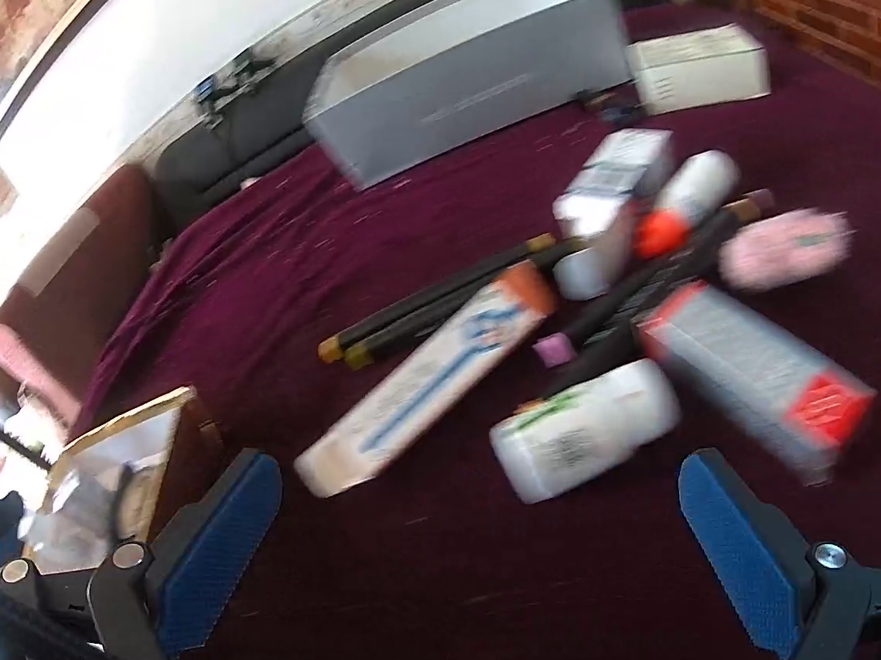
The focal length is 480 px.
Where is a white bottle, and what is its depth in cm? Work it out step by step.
Location: (583, 430)
Opposite edges: (568, 389), (608, 470)
Apparent size = sqrt((608 - 568)^2 + (470 - 389)^2) = 90 px
Actual size: about 3.2 cm
Distance = focal length * actual size / apparent size = 480 * 3.2 / 90 = 17.1 cm
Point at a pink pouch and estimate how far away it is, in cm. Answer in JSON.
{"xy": [784, 249], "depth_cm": 16.6}
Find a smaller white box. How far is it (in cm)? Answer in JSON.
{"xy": [703, 67], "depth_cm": 29.5}
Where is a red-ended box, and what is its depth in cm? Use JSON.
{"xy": [757, 384], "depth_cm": 14.0}
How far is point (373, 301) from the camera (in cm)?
31.2
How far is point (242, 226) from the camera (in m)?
0.56
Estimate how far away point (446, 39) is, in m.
0.48
